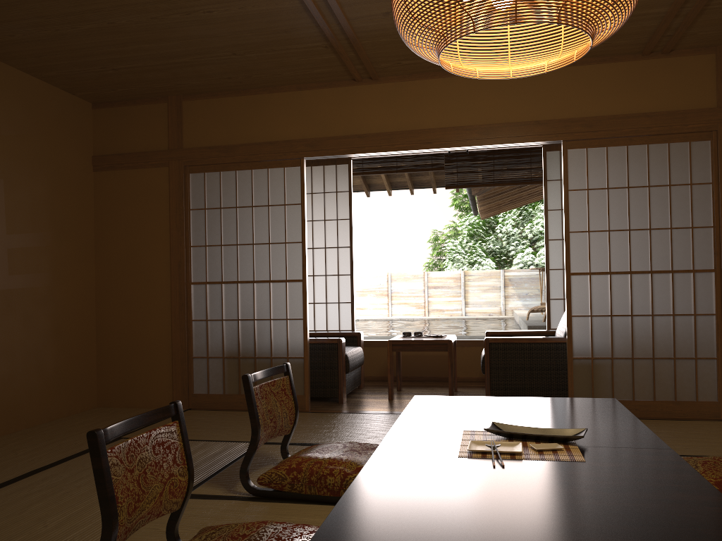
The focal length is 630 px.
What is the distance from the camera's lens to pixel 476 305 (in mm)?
12147

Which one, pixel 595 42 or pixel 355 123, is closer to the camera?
pixel 595 42

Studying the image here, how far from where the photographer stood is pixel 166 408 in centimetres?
209

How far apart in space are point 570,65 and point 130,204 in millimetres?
3521

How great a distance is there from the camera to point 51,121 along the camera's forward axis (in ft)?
15.3

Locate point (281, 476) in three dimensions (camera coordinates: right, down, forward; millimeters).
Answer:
(-346, 844, 2724)

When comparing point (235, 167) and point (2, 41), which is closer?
point (2, 41)

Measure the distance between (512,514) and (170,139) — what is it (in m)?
4.31

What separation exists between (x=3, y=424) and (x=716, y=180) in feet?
16.5

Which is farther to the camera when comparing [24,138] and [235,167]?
[235,167]

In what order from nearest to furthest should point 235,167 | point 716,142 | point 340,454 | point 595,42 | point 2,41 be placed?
point 595,42 < point 340,454 < point 2,41 < point 716,142 < point 235,167

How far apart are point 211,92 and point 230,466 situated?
9.85 ft

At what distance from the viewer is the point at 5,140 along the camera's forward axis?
422 centimetres

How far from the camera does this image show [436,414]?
2770 millimetres

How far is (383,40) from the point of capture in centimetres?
397

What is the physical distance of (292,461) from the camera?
2.80 metres

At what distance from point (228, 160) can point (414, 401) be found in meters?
2.70

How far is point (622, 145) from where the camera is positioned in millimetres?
4330

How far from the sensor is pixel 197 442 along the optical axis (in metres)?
3.83

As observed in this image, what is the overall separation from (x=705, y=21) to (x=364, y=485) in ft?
11.8

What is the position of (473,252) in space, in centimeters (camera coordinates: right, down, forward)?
(291, -79, 1617)

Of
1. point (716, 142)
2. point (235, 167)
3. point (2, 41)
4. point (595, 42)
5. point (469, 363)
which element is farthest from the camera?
point (469, 363)

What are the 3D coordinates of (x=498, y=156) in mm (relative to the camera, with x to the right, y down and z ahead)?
(1356, -1249, 6180)
